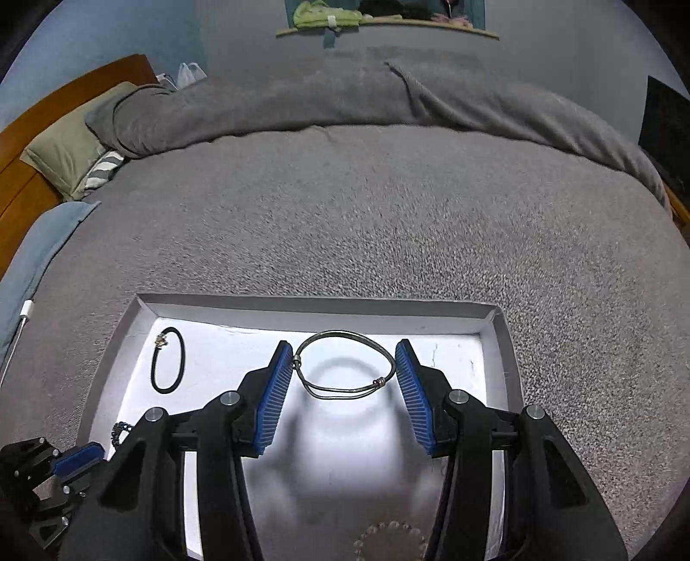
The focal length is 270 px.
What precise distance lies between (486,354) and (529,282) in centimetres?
8.7

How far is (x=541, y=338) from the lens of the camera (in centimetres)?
14.9

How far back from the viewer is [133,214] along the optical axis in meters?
0.366

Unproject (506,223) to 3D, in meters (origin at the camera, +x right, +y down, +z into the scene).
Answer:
(0.169, -0.061, 0.229)

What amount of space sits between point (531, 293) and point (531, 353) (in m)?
0.055

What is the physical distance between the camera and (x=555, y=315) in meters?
0.157

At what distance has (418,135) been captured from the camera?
38.5 centimetres

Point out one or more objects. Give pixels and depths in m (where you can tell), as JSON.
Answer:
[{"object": "wooden headboard", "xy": [51, 108]}, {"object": "shelf", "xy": [403, 22]}, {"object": "striped cushion", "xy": [103, 168]}, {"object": "grey blanket", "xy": [388, 207], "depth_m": 0.264}, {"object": "light blue cloth", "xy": [39, 250]}, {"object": "clear plastic bag", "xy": [189, 71]}]

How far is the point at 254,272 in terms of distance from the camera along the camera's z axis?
0.230m

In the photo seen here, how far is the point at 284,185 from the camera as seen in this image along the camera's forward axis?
32.4cm

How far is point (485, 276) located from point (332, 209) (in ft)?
0.541

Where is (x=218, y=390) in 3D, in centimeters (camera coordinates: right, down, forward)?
(-8.6, 7.6, 16.2)

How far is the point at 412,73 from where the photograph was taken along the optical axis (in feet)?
1.257

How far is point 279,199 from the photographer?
0.995ft

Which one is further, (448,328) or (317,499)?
(448,328)

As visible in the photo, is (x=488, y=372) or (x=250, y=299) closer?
(x=488, y=372)

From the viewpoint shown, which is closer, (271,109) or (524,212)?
(524,212)

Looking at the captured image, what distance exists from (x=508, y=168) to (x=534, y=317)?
25.1cm
